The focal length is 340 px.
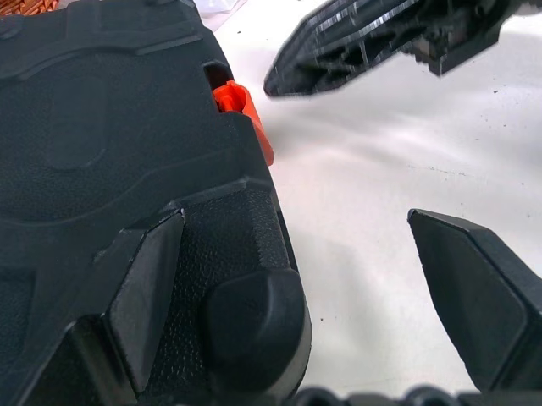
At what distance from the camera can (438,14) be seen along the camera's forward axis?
0.12 meters

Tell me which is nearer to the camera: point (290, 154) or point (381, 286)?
point (381, 286)

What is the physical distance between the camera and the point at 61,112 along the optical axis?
0.13 meters

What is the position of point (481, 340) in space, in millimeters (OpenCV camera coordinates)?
(46, 29, 71)

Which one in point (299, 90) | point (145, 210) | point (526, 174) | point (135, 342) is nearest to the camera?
point (135, 342)

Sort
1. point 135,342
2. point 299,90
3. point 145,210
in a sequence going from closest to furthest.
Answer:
point 135,342, point 145,210, point 299,90

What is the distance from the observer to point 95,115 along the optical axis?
0.13 metres

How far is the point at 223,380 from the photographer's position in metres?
0.08

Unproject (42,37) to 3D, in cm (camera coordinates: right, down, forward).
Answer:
(-11.6, -8.6, 16.6)

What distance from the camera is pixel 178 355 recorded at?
84mm

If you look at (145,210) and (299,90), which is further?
(299,90)

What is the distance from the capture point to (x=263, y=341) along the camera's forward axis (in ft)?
0.27

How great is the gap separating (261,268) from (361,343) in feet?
0.21

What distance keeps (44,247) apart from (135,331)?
5.6cm

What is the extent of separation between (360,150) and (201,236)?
4.63 inches

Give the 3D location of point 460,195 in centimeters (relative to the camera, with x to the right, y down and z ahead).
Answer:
(9.4, -0.5, 16.4)

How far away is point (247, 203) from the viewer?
0.10 m

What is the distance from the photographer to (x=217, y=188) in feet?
0.35

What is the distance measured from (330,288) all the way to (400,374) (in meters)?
0.04

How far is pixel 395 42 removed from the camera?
0.12m

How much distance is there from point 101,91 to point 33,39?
0.07m

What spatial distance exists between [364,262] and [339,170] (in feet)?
0.18

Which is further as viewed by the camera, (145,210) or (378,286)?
(378,286)
